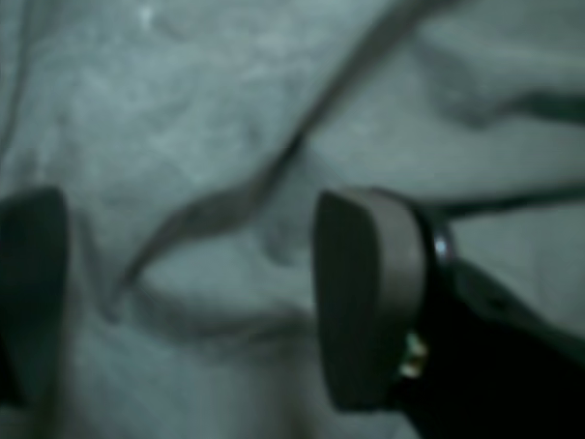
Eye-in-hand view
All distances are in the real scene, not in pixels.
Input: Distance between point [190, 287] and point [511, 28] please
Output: Approx. 15.2 cm
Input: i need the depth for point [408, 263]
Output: Approx. 8.4 cm
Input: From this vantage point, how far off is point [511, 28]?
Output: Approx. 21.4 cm
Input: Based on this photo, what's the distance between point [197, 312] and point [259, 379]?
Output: Approx. 3.0 cm
